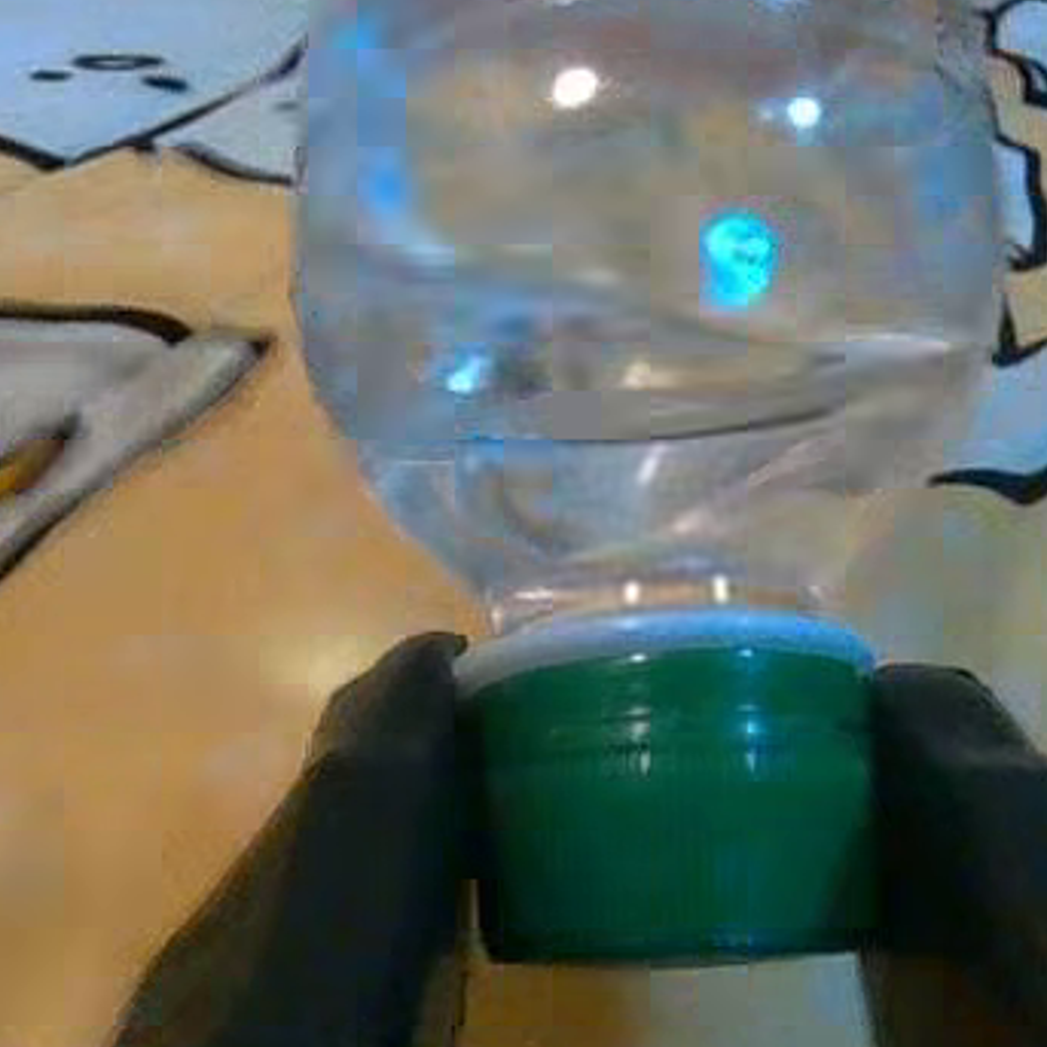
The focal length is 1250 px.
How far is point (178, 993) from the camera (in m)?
0.067
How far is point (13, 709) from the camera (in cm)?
20.7
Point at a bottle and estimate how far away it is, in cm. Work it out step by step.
Position in the image: (651, 233)
Edge pixels: (325, 407), (963, 407)
Size in the image = 963 - 325 = 638 px
True size ≈ 5.9 cm
Depth = focal length · true size / size in the image = 1250 · 5.9 / 638 = 11.6 cm
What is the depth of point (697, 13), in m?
0.110
